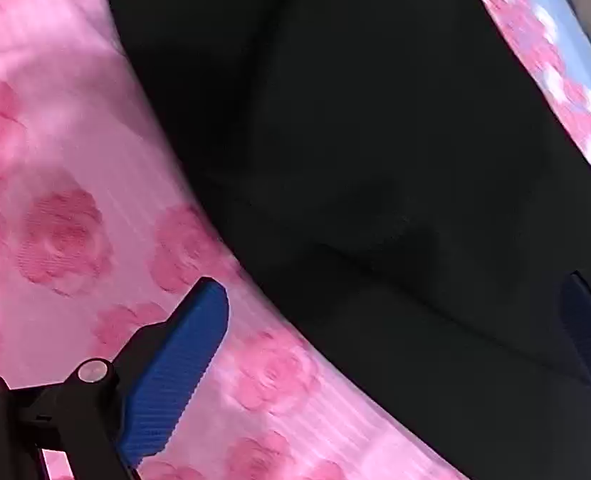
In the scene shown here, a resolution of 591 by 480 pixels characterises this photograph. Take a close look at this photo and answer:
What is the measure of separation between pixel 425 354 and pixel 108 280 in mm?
154

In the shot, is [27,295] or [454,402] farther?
[454,402]

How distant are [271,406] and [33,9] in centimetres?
18.4

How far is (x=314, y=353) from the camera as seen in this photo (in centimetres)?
18.9

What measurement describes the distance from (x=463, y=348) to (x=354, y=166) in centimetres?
11.9

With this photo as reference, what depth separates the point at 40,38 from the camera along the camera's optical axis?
0.443ft

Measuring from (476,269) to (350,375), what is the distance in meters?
0.096

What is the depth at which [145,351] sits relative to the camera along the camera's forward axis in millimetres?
86

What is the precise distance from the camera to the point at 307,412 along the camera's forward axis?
184mm

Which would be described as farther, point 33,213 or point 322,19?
point 322,19

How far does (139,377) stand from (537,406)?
271 mm

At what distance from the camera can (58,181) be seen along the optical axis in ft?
0.464

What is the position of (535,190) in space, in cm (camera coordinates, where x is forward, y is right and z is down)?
(26.2, 16.0, -3.0)

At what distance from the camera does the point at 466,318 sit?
22.7 cm

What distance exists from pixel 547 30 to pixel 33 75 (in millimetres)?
441

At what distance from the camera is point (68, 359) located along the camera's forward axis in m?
0.138

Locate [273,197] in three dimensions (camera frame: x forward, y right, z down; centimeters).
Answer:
(18.1, -0.9, -1.7)

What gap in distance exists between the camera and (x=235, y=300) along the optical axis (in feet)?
0.570

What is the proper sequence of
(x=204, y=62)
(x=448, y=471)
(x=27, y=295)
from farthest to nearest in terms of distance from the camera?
(x=448, y=471) > (x=204, y=62) > (x=27, y=295)

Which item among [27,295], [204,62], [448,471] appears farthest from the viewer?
[448,471]

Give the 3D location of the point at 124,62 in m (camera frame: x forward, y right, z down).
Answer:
(0.155, -0.071, -0.066)

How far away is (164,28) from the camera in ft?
0.527

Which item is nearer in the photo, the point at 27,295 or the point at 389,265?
the point at 27,295
